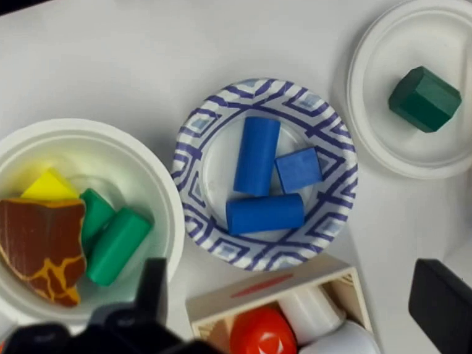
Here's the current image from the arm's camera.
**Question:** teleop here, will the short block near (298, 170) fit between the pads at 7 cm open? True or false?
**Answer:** True

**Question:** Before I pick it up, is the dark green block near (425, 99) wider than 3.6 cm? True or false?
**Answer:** True

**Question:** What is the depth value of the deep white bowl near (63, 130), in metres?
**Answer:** 0.311 m

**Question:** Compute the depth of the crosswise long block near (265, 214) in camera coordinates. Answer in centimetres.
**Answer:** 37.8 cm

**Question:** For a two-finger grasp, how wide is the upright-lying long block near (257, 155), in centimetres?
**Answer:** 3.0 cm

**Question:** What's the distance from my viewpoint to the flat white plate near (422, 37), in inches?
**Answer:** 15.6 in

